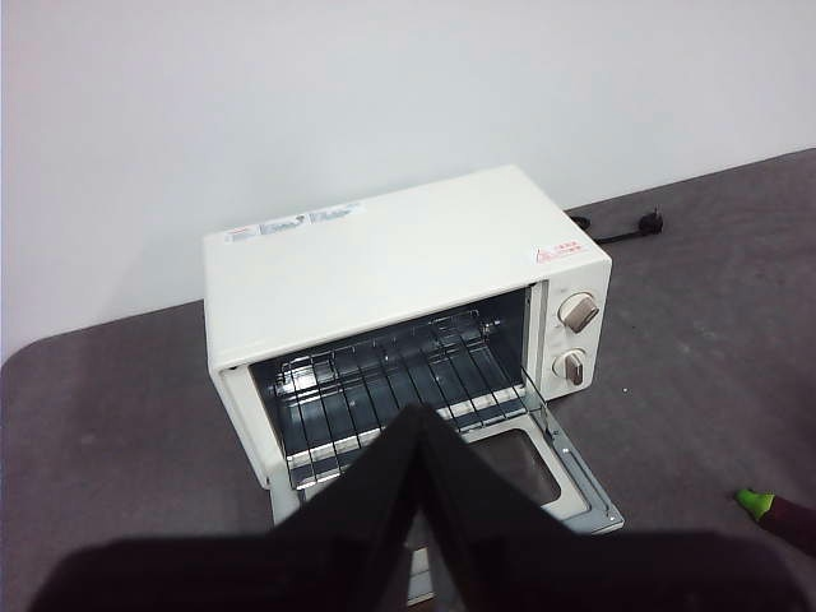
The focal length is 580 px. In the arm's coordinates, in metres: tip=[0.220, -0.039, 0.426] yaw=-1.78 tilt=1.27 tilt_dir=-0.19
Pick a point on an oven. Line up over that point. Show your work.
Oven: pixel (397, 273)
Where the gripper would land: below the picture
Error right in the picture ≈ -0.036 m
Error up in the picture ≈ 0.355 m
Picture right, in the arm's axes = (cos(yaw), sin(yaw)) = (cos(-1.78), sin(-1.78)) = (-0.208, -0.978)
Picture up, in the arm's axes = (-sin(yaw), cos(yaw)) = (0.978, -0.208)
Move = error right · picture right + error up · picture up = -0.036 · (-0.208, -0.978) + 0.355 · (0.978, -0.208) = (0.355, -0.039) m
Goal = tip + move = (0.220, -0.039) + (0.355, -0.039) = (0.575, -0.078) m
Distance to move = √(0.355² + (-0.039)²) = 0.357 m
Lined up before moving (within 0.02 m)? 0.357 ≥ 0.02, so no
